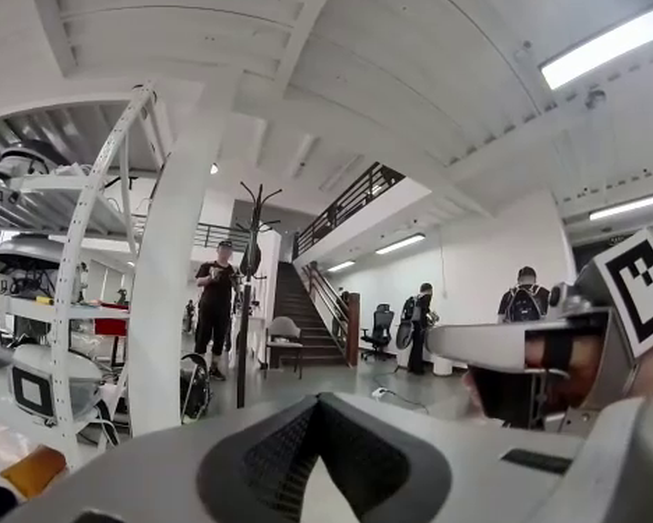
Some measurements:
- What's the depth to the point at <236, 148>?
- It's roughly 4.81 m from the lens.
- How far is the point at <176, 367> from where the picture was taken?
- Looks like 0.79 m.
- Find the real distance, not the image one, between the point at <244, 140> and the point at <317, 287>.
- About 3.93 m.
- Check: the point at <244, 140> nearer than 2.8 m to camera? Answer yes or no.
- No.
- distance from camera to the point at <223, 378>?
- Looks like 1.76 m.
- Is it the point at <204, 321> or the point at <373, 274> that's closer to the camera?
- It looks like the point at <204, 321> is nearer.
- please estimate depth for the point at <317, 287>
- It's 4.50 m away.
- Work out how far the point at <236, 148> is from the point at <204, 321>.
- Just about 4.68 m.
